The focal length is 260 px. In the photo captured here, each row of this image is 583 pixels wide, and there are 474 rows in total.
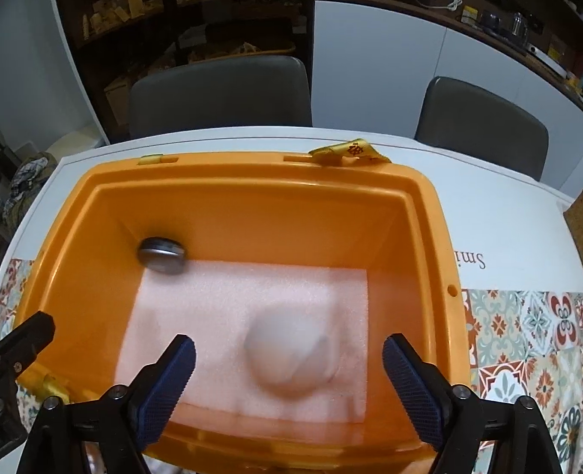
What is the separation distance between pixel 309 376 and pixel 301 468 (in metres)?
0.14

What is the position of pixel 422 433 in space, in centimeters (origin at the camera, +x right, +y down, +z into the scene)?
(4.4, 6.3, 6.2)

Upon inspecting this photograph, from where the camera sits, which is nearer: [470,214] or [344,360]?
[344,360]

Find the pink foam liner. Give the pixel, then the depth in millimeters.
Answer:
(208, 297), 263 millimeters

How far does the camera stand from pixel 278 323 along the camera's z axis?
0.813 ft

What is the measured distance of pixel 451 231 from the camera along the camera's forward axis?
33.0cm

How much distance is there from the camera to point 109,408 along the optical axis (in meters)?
0.05

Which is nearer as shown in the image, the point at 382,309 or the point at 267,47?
the point at 382,309

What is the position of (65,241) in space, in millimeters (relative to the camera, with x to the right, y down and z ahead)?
(-186, -3, 160)

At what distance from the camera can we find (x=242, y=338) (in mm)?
240

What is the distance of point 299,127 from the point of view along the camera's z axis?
0.46 m

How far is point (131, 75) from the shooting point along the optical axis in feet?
2.56

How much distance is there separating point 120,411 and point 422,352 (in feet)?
0.47

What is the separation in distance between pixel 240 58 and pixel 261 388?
21.31 inches

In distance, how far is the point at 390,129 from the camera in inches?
33.19

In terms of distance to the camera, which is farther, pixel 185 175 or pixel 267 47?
pixel 267 47

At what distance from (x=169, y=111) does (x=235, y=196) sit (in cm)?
40.4

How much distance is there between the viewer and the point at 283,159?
0.18m
